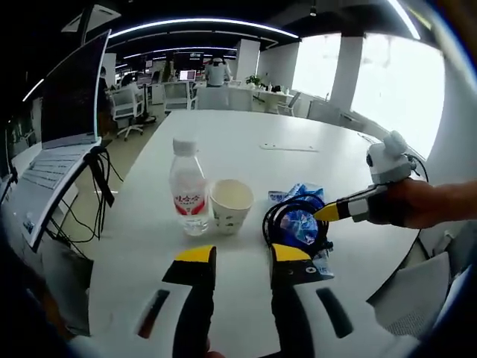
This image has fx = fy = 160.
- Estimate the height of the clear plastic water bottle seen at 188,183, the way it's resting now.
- Its top is 17.2 cm up.
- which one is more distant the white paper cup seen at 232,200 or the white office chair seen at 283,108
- That's the white office chair.
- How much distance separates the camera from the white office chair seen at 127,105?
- About 189.8 cm.
